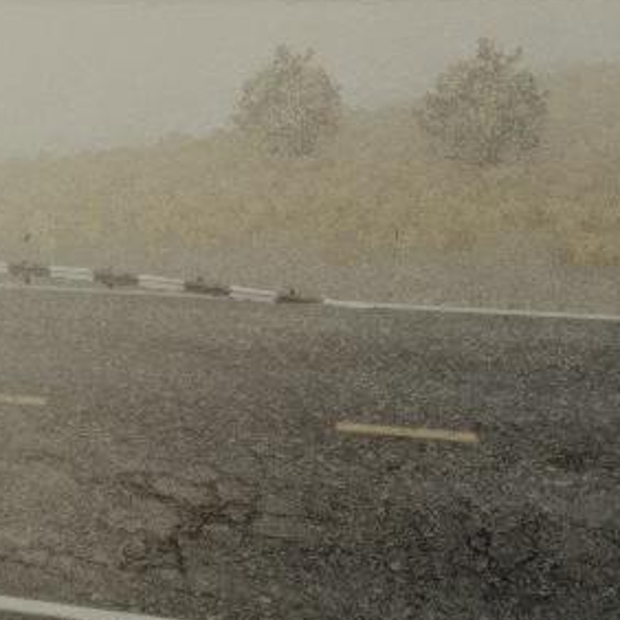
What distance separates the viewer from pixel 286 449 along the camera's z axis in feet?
39.3

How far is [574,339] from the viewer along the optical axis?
14.8 meters

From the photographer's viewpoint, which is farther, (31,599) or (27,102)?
(27,102)

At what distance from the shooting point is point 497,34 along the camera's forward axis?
3282cm

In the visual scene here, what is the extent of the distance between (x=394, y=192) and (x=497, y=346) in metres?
6.10

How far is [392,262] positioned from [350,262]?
95cm

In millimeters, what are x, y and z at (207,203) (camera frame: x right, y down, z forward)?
(-2869, -2985, 19022)

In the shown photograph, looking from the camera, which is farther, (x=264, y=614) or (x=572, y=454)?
(x=572, y=454)

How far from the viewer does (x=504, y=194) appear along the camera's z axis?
1963cm

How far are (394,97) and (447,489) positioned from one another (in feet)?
59.3

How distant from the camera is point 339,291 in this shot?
16.0 meters

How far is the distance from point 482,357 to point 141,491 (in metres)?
6.82

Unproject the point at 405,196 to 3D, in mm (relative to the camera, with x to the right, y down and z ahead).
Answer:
(2423, -3122, 19376)

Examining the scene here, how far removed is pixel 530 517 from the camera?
11371mm

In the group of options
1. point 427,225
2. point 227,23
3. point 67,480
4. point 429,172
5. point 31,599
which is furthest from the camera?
point 227,23

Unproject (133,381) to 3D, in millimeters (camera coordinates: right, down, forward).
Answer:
(-3345, 1300, 12972)

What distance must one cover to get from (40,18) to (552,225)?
3200 cm

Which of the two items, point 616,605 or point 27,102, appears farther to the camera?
point 27,102

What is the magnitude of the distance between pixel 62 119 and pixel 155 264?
11631mm

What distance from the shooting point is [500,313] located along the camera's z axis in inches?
606

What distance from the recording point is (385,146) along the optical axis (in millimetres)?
21045

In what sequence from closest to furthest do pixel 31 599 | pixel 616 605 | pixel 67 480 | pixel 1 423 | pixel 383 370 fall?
pixel 31 599, pixel 616 605, pixel 67 480, pixel 1 423, pixel 383 370

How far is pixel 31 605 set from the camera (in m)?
9.63
